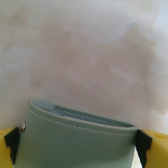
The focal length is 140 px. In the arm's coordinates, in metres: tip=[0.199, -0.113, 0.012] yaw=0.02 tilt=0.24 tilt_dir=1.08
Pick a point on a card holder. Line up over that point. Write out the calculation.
Card holder: at (76, 140)
Spot straight below the gripper: (78, 135)
Offset right in the picture ~ -0.004 m
Offset up in the picture ~ 0.010 m (measured in the arm's xy plane; from this camera angle, the point appears below the landing spot)
Picture right, in the arm's axes = (cos(yaw), sin(yaw)) = (cos(0.02), sin(0.02)) = (1.000, 0.020)
Picture up, in the arm's axes = (-sin(yaw), cos(yaw)) = (-0.020, 1.000)
Move = offset right * picture right + offset up * picture up = -0.004 * (1.000, 0.020) + 0.010 * (-0.020, 1.000) = (-0.004, 0.010) m
Target = tip + move = (0.199, -0.113) + (-0.004, 0.010) = (0.195, -0.103) m
Distance to move = sqrt((-0.004)**2 + 0.010**2) = 0.011 m
Lined up before moving (within 0.02 m)? 0.011 < 0.02, so yes
